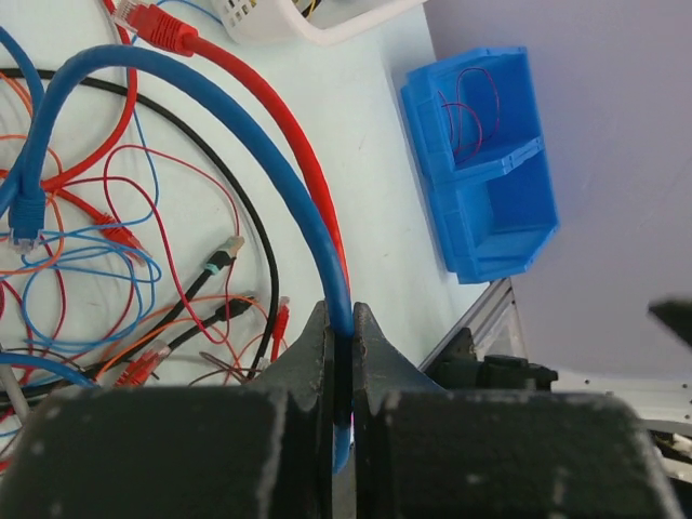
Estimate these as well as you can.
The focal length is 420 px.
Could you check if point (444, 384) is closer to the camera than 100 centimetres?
yes
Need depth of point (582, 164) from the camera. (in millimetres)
Approximately 682 millimetres.
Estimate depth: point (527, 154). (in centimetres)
I'd say 63 centimetres.
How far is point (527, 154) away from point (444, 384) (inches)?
~14 inches
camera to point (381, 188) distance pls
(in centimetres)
About 53 centimetres from the camera.
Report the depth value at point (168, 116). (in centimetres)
Depth: 32 centimetres.
